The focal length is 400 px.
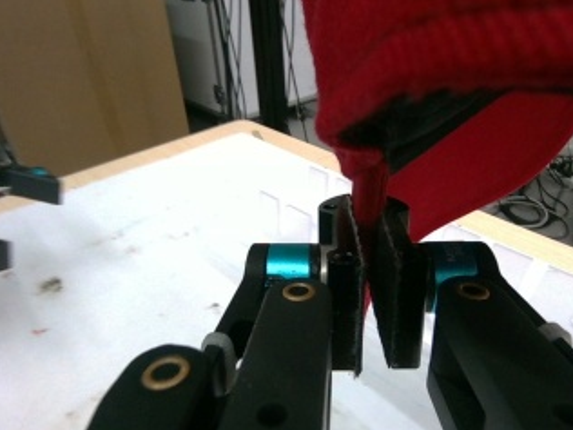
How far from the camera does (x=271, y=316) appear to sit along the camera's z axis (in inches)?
2.57

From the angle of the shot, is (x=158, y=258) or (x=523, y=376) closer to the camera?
(x=523, y=376)

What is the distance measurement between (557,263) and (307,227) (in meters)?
0.26

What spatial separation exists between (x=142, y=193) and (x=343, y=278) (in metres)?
0.47

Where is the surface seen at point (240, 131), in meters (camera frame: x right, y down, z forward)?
(-0.081, -0.149, 0.714)

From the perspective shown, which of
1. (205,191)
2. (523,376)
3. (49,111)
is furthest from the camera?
(49,111)

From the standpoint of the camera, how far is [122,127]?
190.4 centimetres

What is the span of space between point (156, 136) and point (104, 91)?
1.038 ft

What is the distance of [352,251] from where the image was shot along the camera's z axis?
87 mm

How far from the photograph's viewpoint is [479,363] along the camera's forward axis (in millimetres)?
53

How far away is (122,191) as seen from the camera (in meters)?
0.52

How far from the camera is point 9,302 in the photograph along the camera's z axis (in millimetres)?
362

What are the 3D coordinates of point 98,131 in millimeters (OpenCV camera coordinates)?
(-843, -377, 1848)

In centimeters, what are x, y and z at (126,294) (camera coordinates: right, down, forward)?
(-14.0, 7.0, 35.8)

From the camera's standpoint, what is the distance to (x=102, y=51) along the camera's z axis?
1722 millimetres

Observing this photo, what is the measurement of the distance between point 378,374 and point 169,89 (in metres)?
1.94

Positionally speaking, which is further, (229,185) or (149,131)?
(149,131)

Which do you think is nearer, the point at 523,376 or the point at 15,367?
the point at 523,376

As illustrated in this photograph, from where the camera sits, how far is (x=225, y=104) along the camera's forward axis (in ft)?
7.10

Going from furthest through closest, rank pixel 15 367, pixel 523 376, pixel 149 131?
pixel 149 131
pixel 15 367
pixel 523 376

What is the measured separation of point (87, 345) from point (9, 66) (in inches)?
65.58

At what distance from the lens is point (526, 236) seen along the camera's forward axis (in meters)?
0.42
